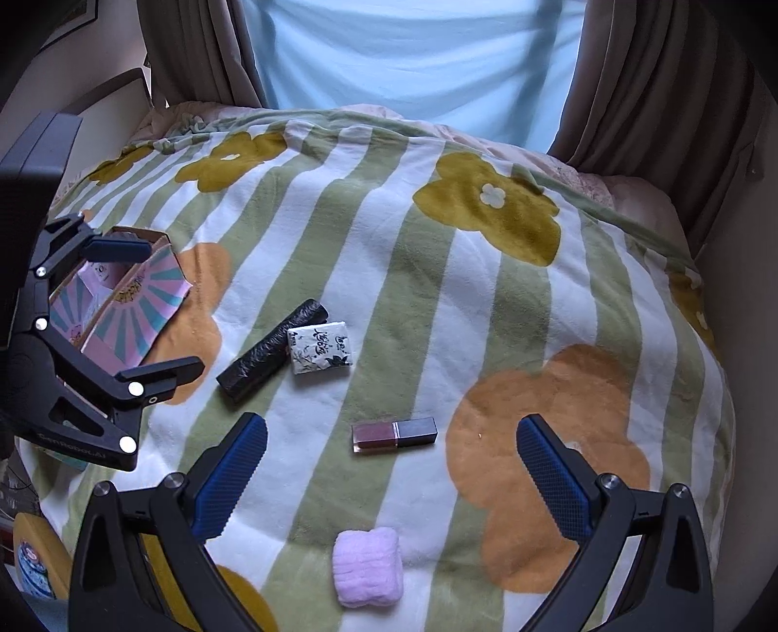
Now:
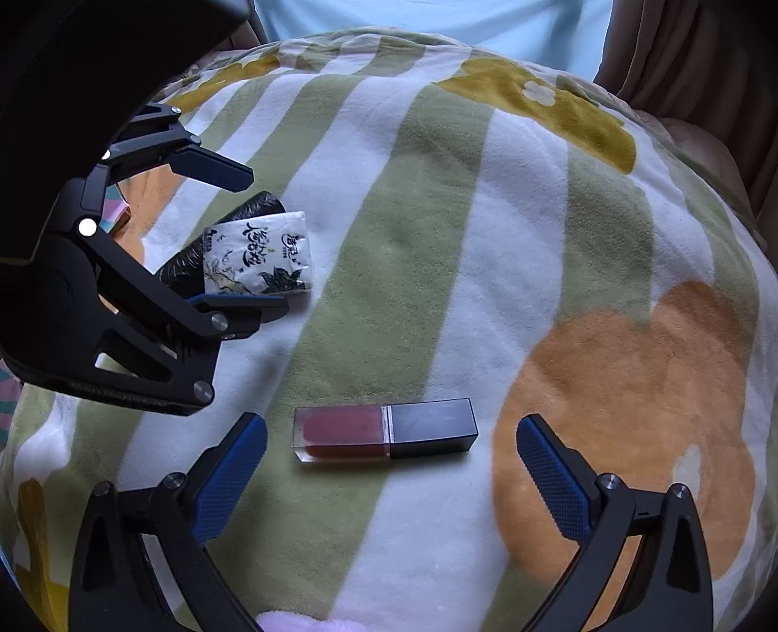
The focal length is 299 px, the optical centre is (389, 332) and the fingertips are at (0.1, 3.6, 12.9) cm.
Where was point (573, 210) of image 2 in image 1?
[496, 309]
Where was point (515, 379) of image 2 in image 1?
[457, 407]
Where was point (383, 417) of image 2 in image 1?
[394, 427]
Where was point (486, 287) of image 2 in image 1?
[442, 361]
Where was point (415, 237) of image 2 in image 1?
[404, 334]
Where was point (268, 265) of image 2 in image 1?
[329, 354]
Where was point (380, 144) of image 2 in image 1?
[380, 262]
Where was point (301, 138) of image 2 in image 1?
[325, 249]
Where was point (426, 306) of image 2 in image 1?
[411, 373]
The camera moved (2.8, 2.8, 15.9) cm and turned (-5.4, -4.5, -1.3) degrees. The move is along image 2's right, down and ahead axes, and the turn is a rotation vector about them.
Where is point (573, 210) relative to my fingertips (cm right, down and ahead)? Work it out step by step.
Match in image 1: (496, 309)
Lens distortion: too large to triangulate
Estimated depth ≈ 16.4 cm
Right of the camera ≈ 12.6 cm
Down from the camera ≈ -8.4 cm
From the fingertips = (right, down, depth) − fingertips = (12.6, -8.4, 16.4) − (0.1, 3.6, 12.9) = (12.5, -12.0, 3.5) cm
Between the fingers? no
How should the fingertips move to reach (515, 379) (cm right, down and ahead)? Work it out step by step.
Match in image 1: (457, 407)
Lens distortion: too large to triangulate
Estimated depth ≈ 14.7 cm
Right of the camera ≈ 6.7 cm
Down from the camera ≈ 2.5 cm
From the fingertips = (right, down, depth) − fingertips = (6.7, 2.5, 14.7) − (0.1, 3.6, 12.9) = (6.6, -1.1, 1.8) cm
Between the fingers? no
